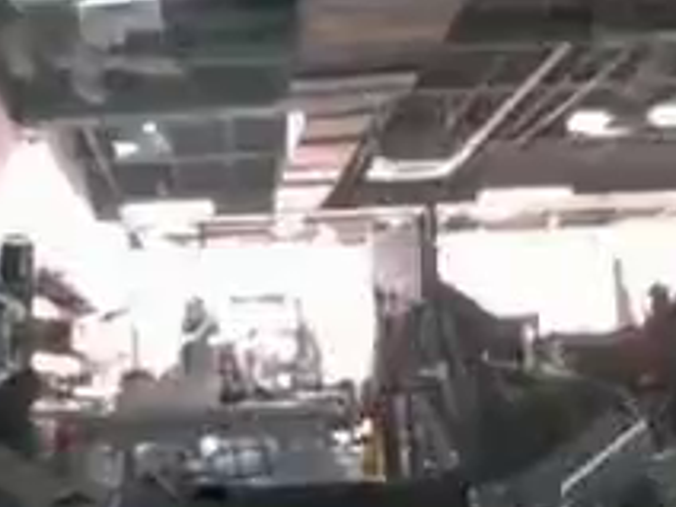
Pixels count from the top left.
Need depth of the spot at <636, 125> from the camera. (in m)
1.41 m, roughly.
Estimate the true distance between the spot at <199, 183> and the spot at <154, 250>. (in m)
About 0.11 m, straight-line.
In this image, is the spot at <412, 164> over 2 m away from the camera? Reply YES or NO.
NO
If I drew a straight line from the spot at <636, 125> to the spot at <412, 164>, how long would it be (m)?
Close to 0.29 m.
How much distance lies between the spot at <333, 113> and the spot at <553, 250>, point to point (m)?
Looks like 0.33 m.
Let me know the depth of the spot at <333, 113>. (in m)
Its depth is about 1.38 m.
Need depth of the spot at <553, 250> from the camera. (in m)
Roughly 1.40 m from the viewpoint.
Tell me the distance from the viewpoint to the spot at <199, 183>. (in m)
About 1.37 m from the camera.
